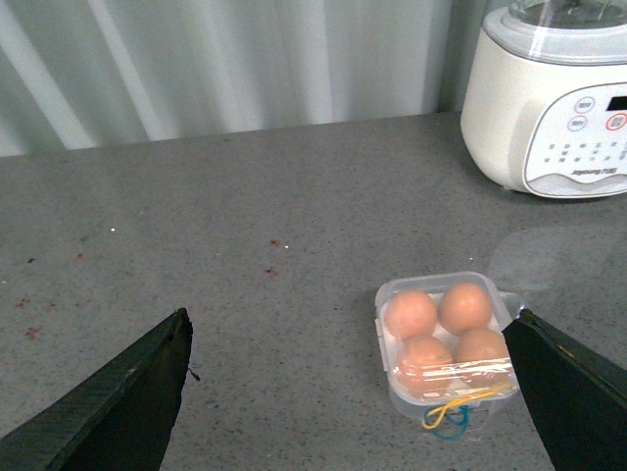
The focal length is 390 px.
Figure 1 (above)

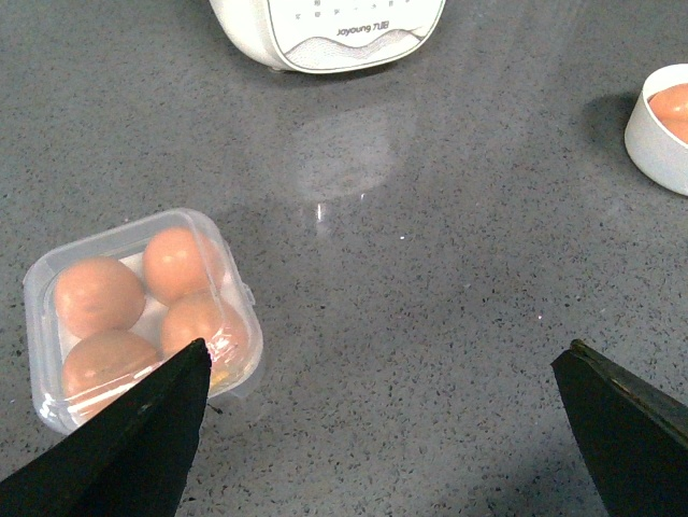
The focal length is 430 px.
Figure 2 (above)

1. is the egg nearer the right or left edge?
left
